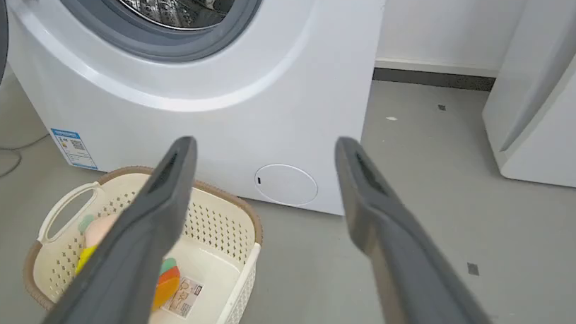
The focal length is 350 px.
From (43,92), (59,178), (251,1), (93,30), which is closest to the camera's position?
(251,1)

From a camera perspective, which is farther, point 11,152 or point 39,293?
point 11,152

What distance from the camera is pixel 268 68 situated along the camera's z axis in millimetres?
471

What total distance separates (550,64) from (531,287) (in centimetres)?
36.3

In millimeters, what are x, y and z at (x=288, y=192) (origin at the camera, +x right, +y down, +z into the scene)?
(0, 53, 635)

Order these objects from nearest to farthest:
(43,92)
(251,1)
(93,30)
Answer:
1. (251,1)
2. (93,30)
3. (43,92)

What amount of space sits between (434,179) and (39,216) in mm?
822

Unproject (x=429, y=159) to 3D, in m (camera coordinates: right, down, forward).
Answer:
(0.309, -0.009, 0.794)

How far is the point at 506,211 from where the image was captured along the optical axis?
0.696 meters

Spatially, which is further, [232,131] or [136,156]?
[136,156]

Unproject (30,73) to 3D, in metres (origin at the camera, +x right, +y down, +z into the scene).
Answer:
(-0.453, -0.153, 0.556)

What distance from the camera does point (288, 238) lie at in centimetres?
65.5

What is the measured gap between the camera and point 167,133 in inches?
23.10

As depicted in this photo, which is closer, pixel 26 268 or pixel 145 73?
pixel 26 268

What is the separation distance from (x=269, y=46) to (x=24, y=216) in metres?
0.633

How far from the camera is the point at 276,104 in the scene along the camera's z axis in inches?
19.43

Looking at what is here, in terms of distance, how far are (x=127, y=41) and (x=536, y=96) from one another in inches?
27.41

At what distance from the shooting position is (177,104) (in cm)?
54.5

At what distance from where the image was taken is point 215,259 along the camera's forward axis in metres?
0.611

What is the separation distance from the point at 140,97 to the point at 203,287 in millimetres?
332

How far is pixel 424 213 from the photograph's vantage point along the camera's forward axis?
0.693 metres

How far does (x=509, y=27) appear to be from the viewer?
822 millimetres

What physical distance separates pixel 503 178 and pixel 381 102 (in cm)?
32.9
